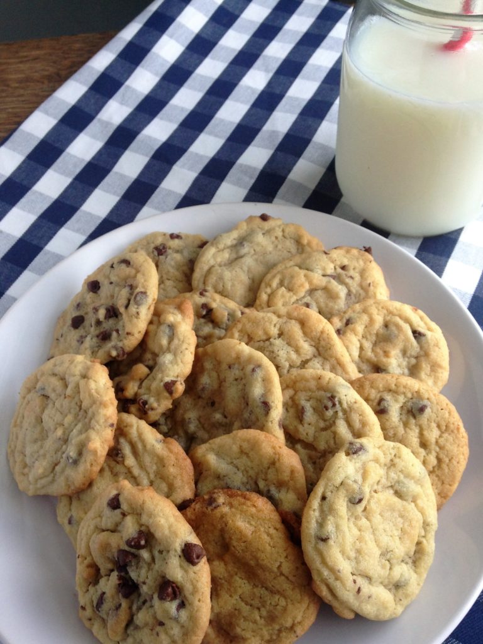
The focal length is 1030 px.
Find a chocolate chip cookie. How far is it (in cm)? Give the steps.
Position in the image: (370, 529)
Opposite edges: (362, 614), (378, 441)
Apparent size = √((378 − 362)² + (614 − 441)²) = 174 px
Actual size ≈ 6.9 cm
Distance from the camera = focal length × actual size ÷ apparent size = 1030 × 6.9 ÷ 174 = 40.8 cm
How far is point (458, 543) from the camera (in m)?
0.435
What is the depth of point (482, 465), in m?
0.459
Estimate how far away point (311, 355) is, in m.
0.471
